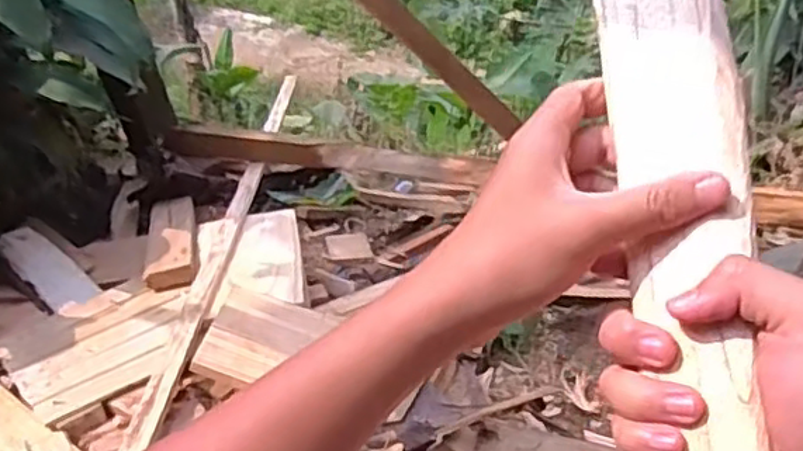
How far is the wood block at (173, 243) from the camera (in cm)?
145.4
